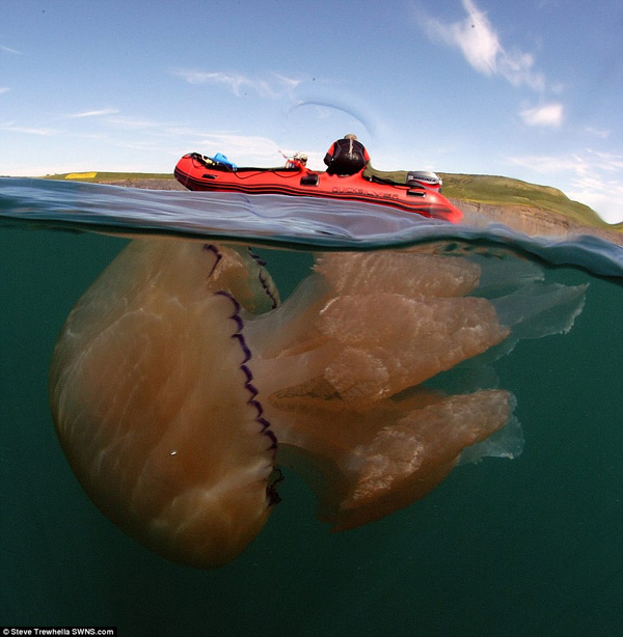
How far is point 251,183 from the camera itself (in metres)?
7.43

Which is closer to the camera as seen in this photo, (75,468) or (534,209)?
(75,468)

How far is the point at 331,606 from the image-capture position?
146 inches

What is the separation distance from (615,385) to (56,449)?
864 cm

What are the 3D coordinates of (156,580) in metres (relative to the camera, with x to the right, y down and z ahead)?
(-1.06, 1.79, 3.40)

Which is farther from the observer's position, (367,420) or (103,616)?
(103,616)

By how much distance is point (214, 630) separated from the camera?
3.48 metres

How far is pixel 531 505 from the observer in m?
5.85

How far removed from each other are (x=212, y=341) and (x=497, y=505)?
4615 mm

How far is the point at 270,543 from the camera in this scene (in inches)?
149

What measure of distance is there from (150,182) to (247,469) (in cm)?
889

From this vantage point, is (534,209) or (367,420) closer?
(367,420)

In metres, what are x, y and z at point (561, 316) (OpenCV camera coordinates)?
(1.58, -0.01, 3.15)

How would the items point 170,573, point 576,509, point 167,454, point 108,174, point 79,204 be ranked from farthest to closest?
point 108,174
point 576,509
point 79,204
point 170,573
point 167,454

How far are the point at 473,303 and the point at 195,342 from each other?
149 centimetres

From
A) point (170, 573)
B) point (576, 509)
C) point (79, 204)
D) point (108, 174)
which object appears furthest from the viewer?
point (108, 174)

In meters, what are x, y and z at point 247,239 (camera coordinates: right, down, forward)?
(-0.57, -0.71, 4.45)

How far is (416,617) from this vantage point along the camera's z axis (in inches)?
159

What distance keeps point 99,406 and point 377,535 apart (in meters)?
2.06

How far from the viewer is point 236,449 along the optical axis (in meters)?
2.24

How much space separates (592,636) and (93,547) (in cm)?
459

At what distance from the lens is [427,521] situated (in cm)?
464

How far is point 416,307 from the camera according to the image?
2525mm
